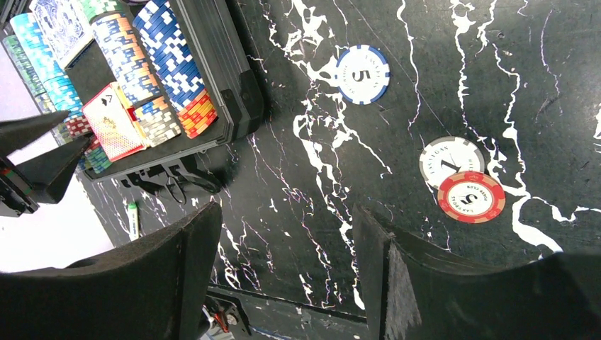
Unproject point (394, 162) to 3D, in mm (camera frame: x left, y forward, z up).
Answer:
(-69, 228, 8)

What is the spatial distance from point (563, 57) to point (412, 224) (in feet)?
0.457

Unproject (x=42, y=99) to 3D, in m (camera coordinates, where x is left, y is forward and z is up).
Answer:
(0.315, 0.370, 0.090)

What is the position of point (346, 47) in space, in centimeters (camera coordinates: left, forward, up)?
(-3.1, 21.2, 8.7)

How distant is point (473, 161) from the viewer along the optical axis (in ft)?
0.638

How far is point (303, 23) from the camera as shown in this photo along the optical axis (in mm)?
221

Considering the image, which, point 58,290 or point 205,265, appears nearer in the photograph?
point 58,290

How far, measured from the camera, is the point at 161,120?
260 mm

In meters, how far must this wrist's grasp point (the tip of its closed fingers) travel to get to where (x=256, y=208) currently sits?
0.192

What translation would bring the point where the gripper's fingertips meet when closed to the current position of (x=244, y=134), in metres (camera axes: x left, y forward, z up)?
(0.038, 0.099, 0.048)

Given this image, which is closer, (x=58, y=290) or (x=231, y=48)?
(x=58, y=290)

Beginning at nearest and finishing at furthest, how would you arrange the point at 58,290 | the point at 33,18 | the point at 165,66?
the point at 58,290, the point at 165,66, the point at 33,18

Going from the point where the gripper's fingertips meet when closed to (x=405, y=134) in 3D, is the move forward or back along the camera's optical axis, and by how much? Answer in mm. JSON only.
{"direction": "forward", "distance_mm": 65}

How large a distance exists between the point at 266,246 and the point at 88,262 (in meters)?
0.286

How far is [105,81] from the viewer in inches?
11.69

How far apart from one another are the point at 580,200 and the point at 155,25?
0.956 feet

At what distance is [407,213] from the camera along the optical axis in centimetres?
23.8

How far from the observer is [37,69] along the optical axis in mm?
333

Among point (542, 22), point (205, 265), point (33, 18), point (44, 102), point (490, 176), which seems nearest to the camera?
point (205, 265)

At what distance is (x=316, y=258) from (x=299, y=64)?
7.50 inches

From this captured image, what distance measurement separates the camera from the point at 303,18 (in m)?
0.220

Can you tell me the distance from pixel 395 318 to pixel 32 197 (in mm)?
356

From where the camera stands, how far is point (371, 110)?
22.1 centimetres

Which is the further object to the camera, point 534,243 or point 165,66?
point 165,66

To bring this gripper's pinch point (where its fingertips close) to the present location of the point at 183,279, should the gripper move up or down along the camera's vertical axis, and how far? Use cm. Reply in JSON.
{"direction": "down", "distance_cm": 1.8}

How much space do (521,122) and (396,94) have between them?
0.244 ft

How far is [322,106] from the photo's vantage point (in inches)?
9.48
